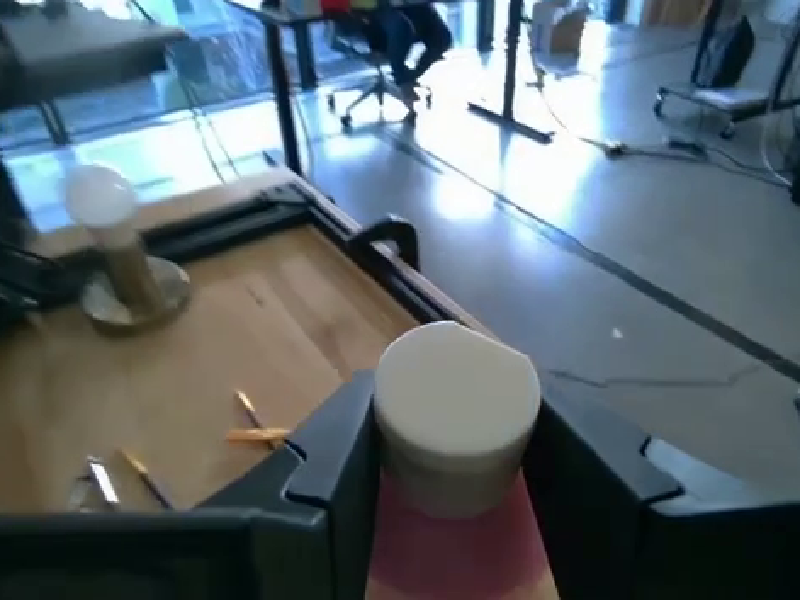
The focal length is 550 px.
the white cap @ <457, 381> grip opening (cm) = 2.3
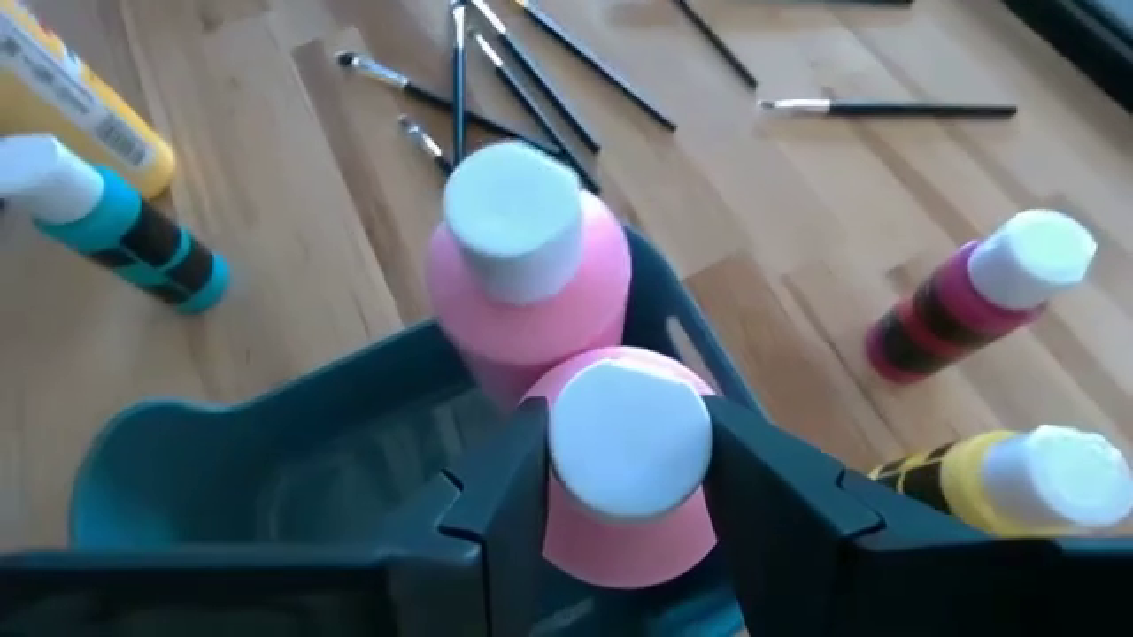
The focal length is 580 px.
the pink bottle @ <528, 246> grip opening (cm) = 4.6
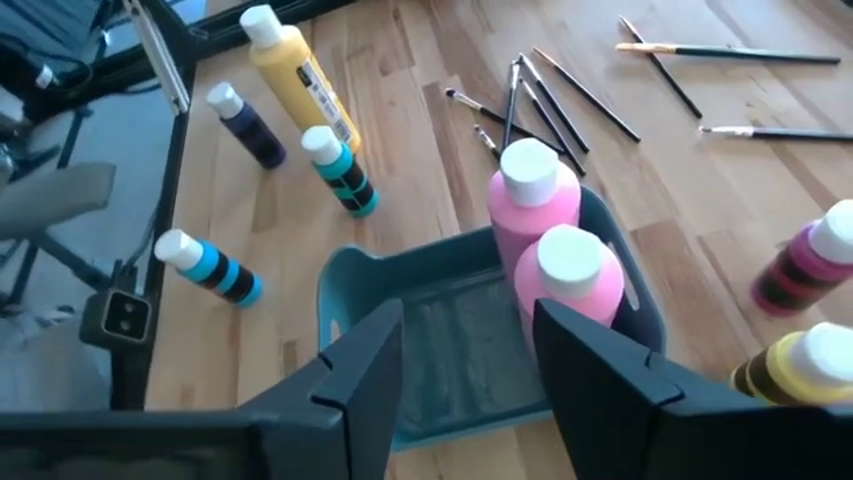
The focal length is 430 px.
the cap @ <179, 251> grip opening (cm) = 3.5
